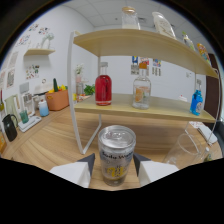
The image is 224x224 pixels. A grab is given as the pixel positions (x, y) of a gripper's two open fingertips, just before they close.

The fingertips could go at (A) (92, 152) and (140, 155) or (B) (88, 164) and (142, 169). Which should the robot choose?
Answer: A

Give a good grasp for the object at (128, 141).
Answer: [[93, 148], [139, 150]]

